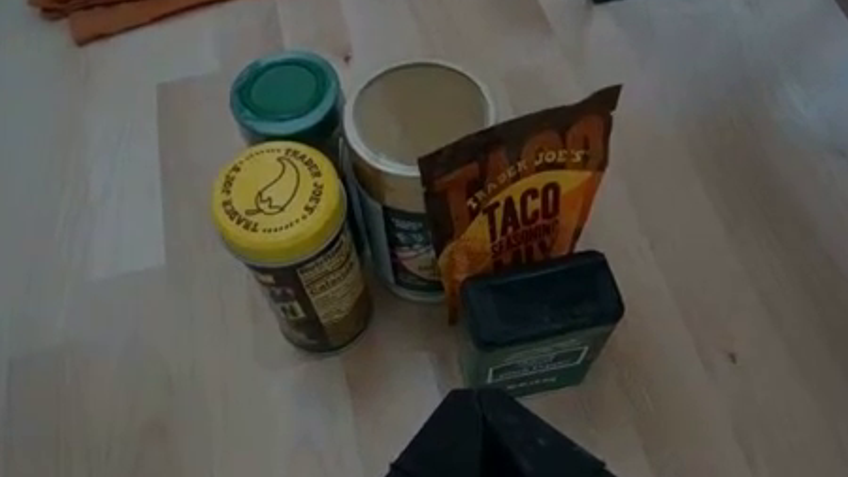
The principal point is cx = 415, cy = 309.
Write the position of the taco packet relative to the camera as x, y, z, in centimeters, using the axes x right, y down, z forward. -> (3.7, -5.1, 23.6)
